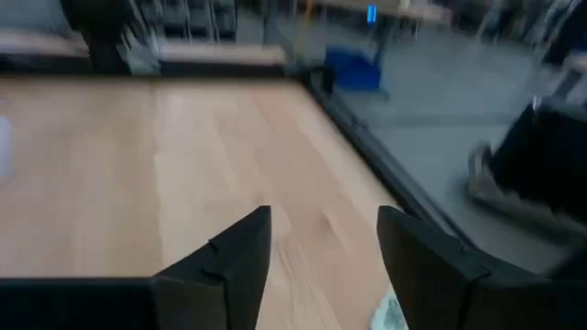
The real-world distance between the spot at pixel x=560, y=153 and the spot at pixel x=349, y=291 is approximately 1.8 m.
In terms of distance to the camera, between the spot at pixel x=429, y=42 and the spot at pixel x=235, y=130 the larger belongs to the spot at pixel x=429, y=42.
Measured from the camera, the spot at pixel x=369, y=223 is 0.4 m away.
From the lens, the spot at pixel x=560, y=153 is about 1.5 m away.
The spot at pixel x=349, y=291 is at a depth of 0.3 m.
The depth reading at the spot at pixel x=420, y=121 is 2.5 m.
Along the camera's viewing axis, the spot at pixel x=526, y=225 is 1.8 m out.
